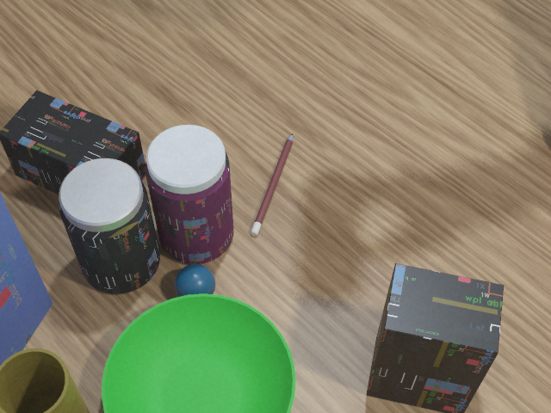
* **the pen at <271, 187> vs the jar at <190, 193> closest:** The jar
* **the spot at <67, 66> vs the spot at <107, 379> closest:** The spot at <107, 379>
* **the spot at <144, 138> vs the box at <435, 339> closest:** The box at <435, 339>
